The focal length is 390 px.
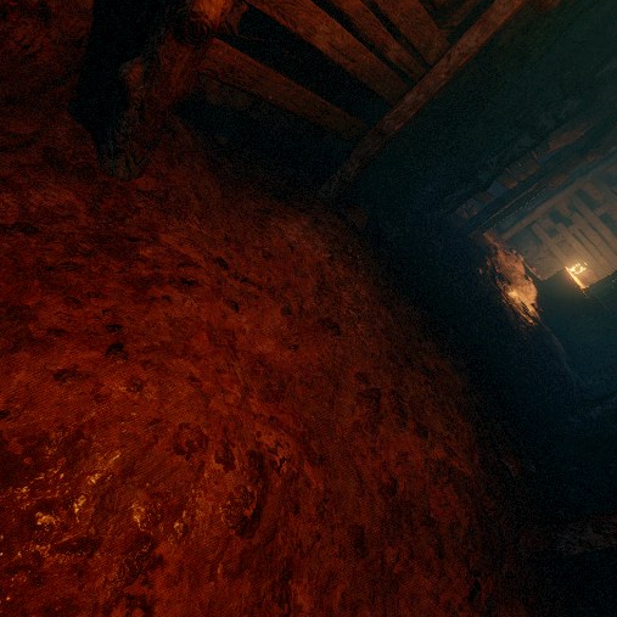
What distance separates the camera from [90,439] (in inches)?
62.0

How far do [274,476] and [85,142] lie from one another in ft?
8.60

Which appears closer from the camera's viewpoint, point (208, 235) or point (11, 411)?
point (11, 411)

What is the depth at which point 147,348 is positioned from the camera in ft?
6.61

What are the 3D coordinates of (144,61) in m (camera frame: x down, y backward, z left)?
(-1.49, -2.28, 1.00)

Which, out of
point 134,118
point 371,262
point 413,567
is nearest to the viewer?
point 134,118

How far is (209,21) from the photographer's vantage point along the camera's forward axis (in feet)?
6.77

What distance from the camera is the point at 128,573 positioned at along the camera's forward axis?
1.40 meters

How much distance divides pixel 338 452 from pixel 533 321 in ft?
25.0

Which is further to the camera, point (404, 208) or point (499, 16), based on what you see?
point (404, 208)

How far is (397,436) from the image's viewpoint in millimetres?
3264

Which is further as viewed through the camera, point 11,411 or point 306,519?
point 306,519

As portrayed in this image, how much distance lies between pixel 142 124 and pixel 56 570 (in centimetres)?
245

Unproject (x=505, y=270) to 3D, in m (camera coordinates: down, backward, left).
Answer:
(-1.03, -11.02, -5.34)

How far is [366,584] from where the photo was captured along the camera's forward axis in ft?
7.66

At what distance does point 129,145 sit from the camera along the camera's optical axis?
259 centimetres

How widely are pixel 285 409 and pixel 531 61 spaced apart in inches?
230

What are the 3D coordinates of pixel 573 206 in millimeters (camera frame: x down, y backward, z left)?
(-3479, -13872, -8967)

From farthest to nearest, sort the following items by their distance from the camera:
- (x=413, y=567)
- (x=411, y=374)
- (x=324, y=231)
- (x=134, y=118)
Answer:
(x=324, y=231) → (x=411, y=374) → (x=413, y=567) → (x=134, y=118)

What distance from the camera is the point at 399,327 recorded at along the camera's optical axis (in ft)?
14.5

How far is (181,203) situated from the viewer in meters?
3.06

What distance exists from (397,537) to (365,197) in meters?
4.43

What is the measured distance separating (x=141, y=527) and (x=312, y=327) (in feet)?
6.84
